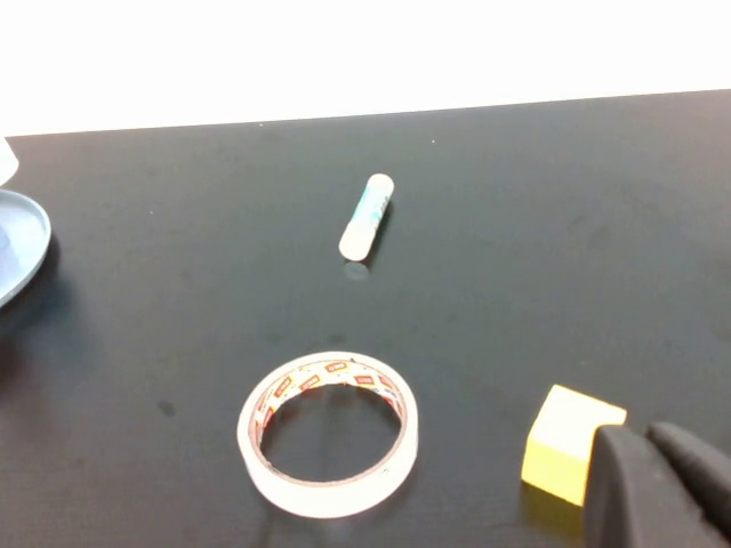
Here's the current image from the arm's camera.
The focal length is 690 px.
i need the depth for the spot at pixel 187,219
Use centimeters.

Around 51.6 centimeters.

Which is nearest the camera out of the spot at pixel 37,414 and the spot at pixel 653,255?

The spot at pixel 37,414.

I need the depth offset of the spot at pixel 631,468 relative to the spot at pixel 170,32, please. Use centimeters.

Around -53.8 centimeters.

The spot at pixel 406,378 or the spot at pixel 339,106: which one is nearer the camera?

The spot at pixel 406,378.

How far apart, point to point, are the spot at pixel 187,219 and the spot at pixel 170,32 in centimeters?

Around 21.9 centimeters.

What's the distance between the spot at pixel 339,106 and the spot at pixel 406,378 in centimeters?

Around 36.3 centimeters.

